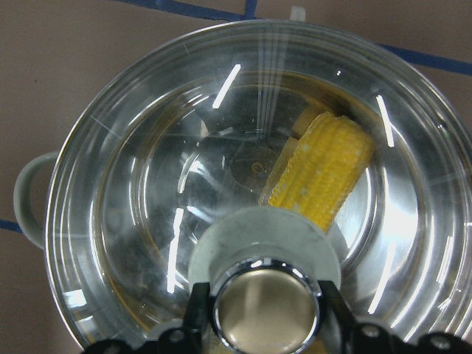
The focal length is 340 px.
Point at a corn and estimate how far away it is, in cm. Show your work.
Position in the image: (324, 177)
Edge pixels: (293, 151), (352, 189)
Apparent span = √((352 − 293)² + (189 − 151)²) = 70 px
Physical span ≈ 4.9 cm
Depth = focal length × physical span / apparent span = 340 × 4.9 / 70 = 23.8 cm
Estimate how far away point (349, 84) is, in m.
0.189
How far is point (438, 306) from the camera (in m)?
0.210
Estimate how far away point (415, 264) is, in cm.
22.1
